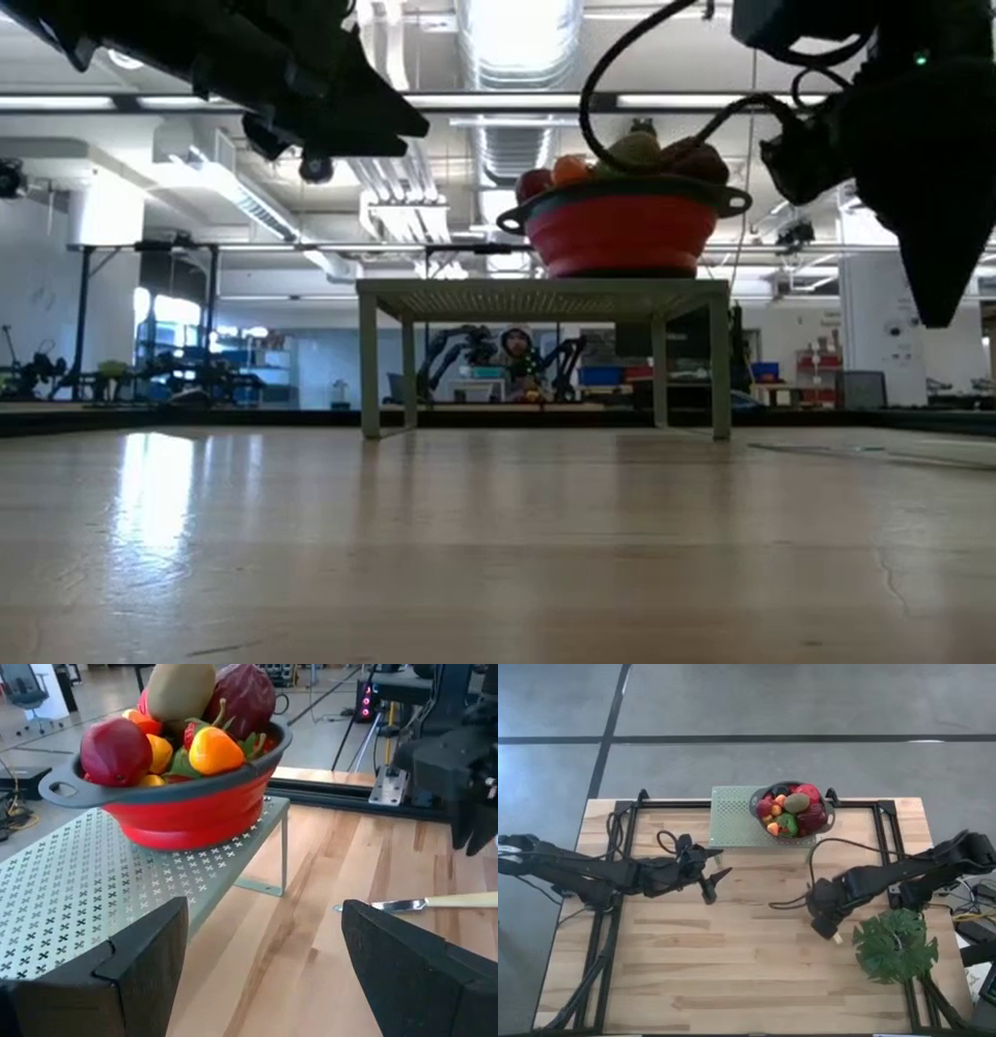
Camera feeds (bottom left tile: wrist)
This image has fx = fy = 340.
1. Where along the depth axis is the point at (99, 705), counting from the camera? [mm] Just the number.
5081
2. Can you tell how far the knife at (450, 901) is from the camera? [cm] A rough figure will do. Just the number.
40
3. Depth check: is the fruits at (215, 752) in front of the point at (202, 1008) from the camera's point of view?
Yep.
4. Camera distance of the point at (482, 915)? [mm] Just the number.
389
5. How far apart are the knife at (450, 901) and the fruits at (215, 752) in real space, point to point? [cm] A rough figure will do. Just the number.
34
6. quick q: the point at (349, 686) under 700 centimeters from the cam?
Yep.
